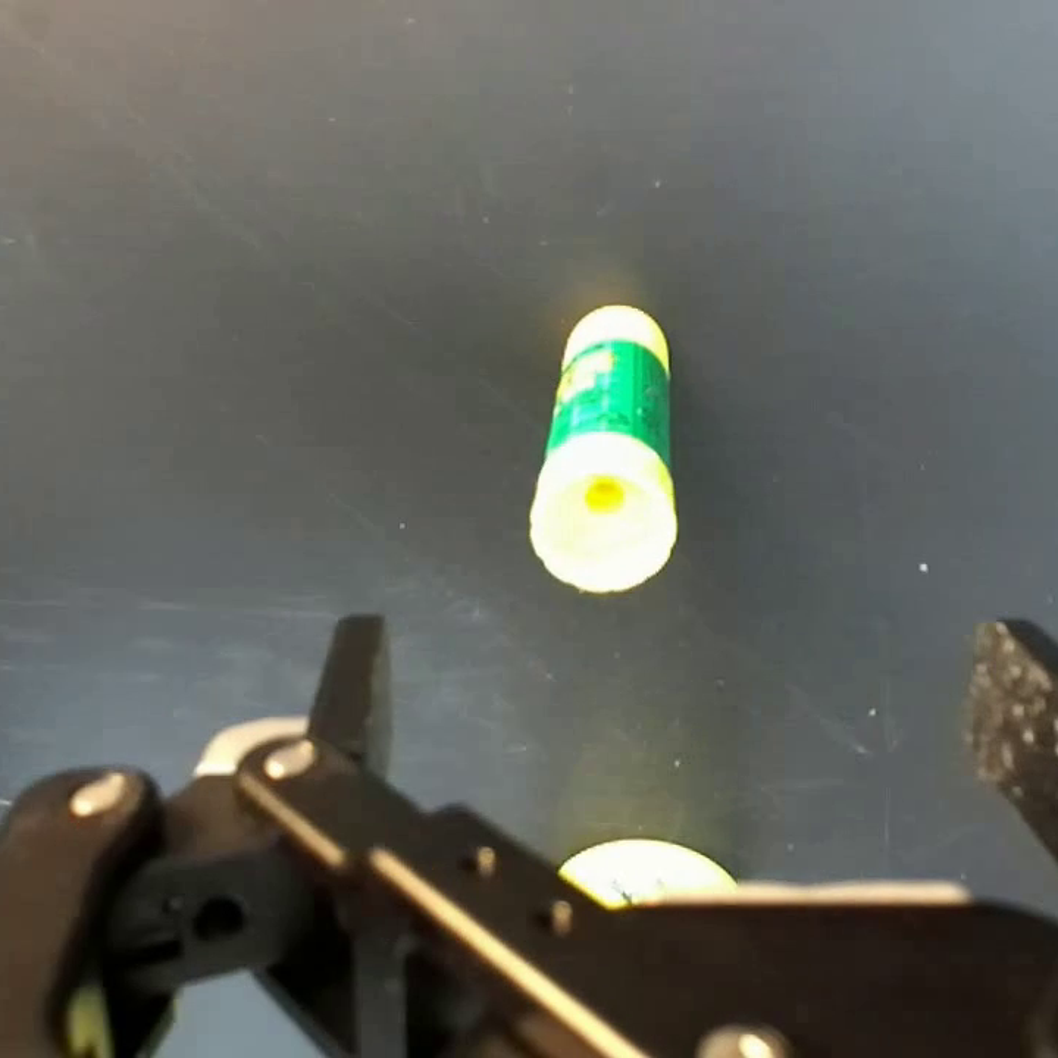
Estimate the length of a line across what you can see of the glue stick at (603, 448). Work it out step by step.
Real size: about 2.7 cm
Opposite edges: (547, 448), (669, 448)
Size in pixels = 669 - 547 = 122 px
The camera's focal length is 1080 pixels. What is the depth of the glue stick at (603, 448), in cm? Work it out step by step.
Distance = focal length * real size / size in pixels = 1080 * 2.7 / 122 = 23.9 cm
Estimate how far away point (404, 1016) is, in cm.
10.0
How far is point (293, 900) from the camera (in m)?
0.114
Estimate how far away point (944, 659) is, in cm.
36.5
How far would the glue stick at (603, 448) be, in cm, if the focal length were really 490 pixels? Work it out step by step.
Distance = focal length * real size / size in pixels = 490 * 2.7 / 122 = 10.8 cm
